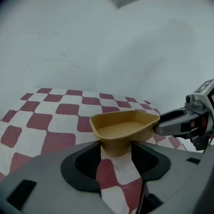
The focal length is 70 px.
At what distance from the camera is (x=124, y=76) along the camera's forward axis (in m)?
0.577

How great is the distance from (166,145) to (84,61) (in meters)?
0.781

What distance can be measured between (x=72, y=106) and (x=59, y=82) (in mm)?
345

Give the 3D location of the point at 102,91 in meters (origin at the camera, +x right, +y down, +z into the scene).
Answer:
(-0.049, -0.183, 0.781)

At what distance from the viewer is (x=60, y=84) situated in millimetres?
471

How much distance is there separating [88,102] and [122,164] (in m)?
0.262

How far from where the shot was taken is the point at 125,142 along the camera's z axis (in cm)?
8.8

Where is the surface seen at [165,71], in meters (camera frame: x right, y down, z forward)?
(0.433, -0.279, 0.363)

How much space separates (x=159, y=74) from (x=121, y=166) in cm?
61.2

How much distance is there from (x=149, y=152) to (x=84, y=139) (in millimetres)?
161

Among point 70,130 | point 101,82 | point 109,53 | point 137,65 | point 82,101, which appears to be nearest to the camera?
point 70,130

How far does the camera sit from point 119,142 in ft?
0.274

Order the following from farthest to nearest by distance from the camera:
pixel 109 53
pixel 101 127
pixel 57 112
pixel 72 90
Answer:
pixel 109 53
pixel 72 90
pixel 57 112
pixel 101 127

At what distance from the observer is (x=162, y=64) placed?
0.357 m

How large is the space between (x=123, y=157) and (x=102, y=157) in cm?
5.2

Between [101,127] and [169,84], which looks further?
[169,84]

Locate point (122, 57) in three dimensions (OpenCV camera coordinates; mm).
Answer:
(125, -450, 519)

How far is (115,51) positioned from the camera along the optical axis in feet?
1.742

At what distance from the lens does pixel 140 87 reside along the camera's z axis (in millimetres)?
531

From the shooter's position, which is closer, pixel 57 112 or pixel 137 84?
pixel 57 112

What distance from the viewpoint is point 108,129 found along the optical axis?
0.150 m

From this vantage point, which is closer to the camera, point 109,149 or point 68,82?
point 109,149

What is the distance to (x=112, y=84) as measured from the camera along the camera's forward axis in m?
0.680
